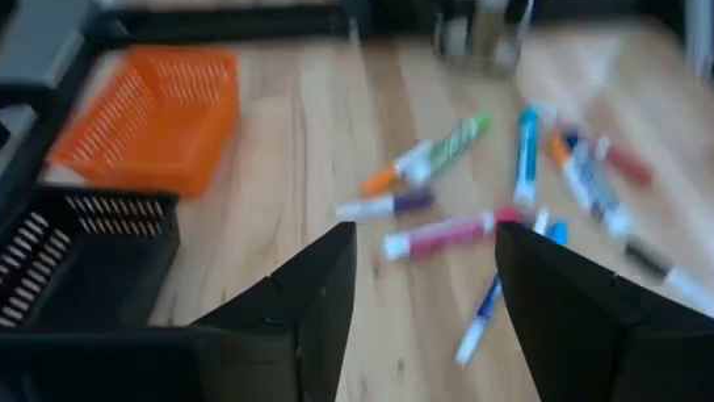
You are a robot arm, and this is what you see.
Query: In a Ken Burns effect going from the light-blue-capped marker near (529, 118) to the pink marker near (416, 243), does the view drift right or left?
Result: left
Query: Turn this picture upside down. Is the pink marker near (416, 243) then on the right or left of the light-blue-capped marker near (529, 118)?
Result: right
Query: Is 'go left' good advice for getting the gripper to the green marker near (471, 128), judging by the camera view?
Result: no
